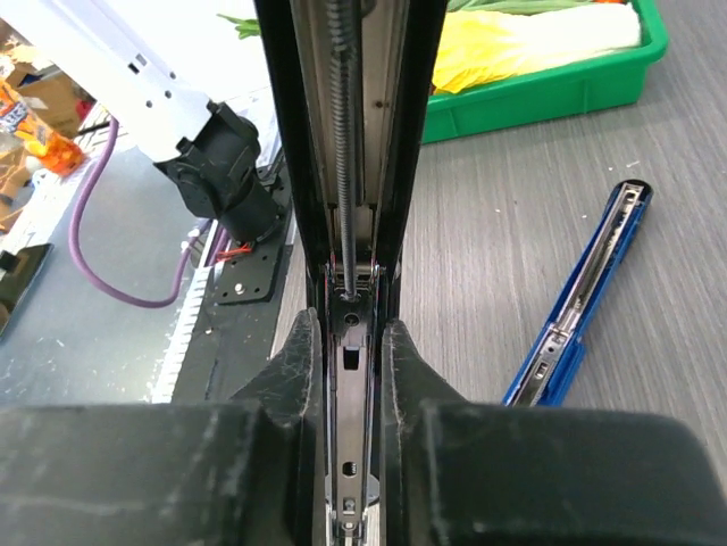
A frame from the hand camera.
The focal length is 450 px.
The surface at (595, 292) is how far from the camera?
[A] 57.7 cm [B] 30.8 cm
B
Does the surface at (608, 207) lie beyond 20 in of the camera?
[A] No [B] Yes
A
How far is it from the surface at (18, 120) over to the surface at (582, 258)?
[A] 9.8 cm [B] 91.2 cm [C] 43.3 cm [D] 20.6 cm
B
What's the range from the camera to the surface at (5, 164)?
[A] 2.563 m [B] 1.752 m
B
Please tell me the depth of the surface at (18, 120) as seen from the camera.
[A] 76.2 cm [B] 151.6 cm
A
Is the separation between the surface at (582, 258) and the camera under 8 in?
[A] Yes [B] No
B
